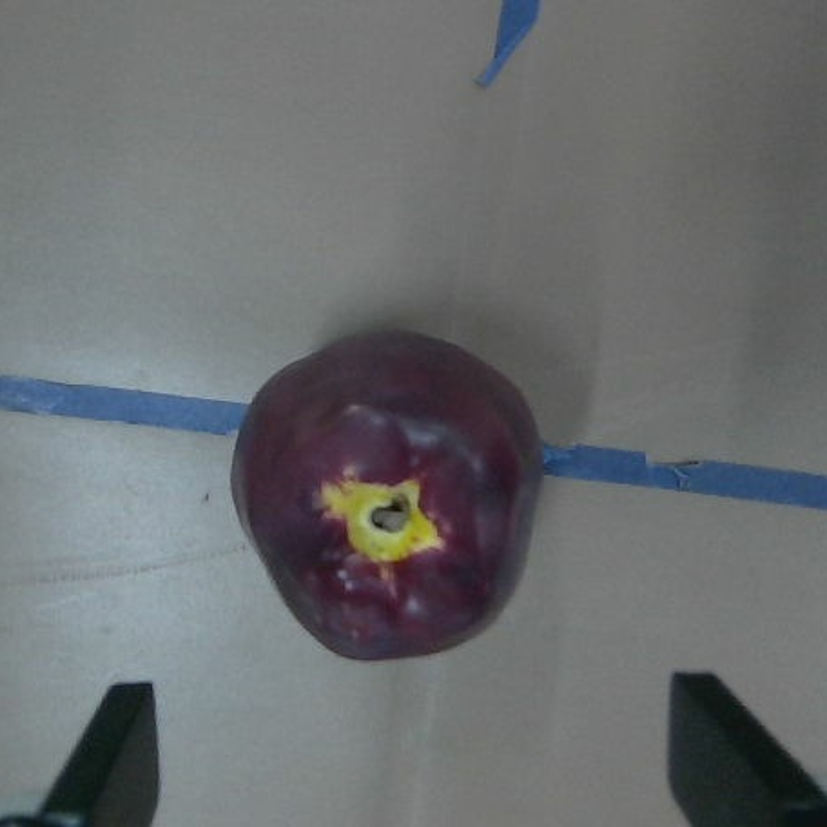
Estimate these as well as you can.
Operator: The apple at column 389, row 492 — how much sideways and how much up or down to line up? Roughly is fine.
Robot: Needs 0 cm left and 4 cm up to point at the apple at column 389, row 492.
